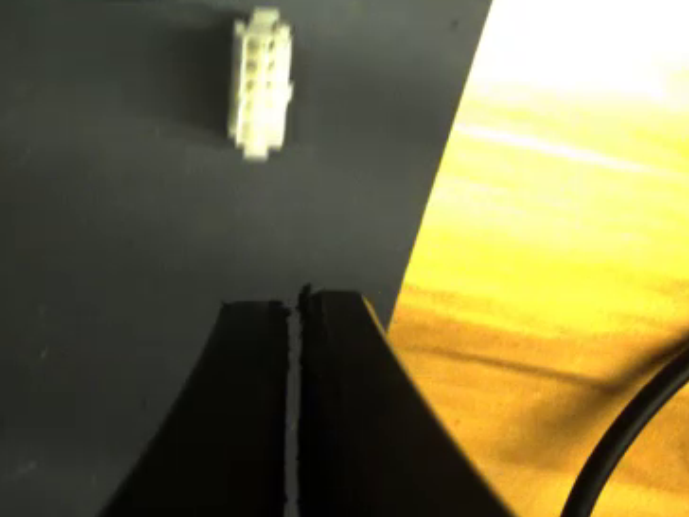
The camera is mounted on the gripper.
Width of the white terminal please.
12 millimetres

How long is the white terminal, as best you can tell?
31 millimetres

